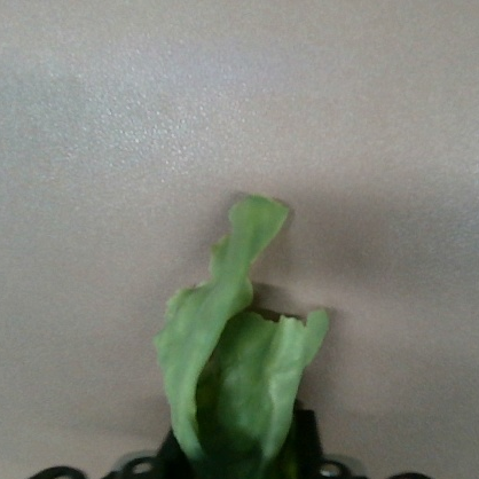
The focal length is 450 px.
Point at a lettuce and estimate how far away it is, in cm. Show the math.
Pixel: (233, 363)
Endpoints: (158, 360), (298, 384)
Size in pixels = sqrt((298 - 158)^2 + (384 - 360)^2) = 142 px
True size ≈ 4.3 cm
Depth = focal length * true size / size in pixels = 450 * 4.3 / 142 = 13.6 cm
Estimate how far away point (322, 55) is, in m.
0.134
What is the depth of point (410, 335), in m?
0.152
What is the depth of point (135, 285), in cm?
15.4
